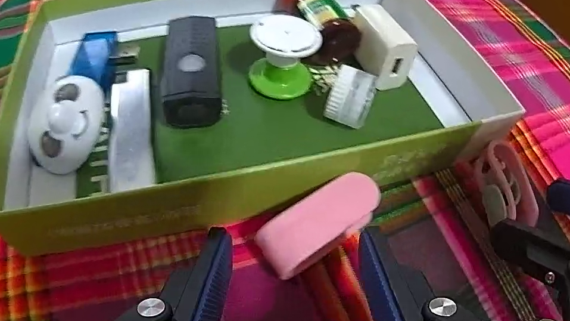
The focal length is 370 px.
1. In a left-to-right scan of the image, is the box seen at x=56, y=216 met before or after the midpoint?
before
2. To slide the box seen at x=56, y=216 away from the centre of the photo, which side of it should you push on, left or right?
right
